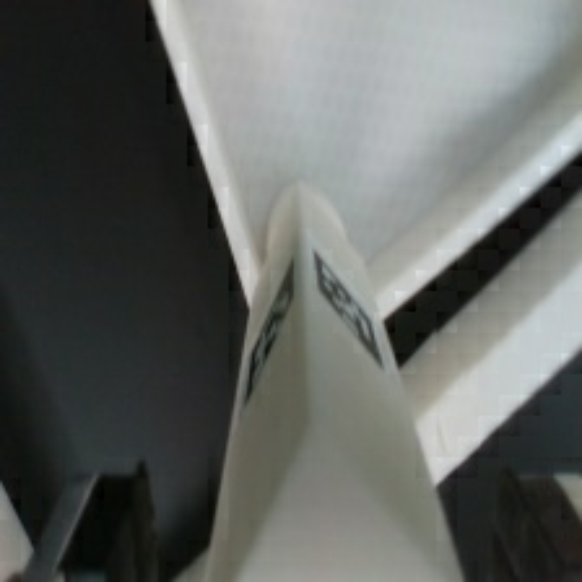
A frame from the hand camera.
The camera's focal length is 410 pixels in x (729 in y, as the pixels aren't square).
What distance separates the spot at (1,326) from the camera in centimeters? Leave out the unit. 18.4
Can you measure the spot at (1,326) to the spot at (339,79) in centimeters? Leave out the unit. 16.3
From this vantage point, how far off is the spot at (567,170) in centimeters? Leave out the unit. 19.9
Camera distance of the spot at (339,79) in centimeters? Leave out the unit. 18.0
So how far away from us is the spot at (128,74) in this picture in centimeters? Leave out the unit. 17.3
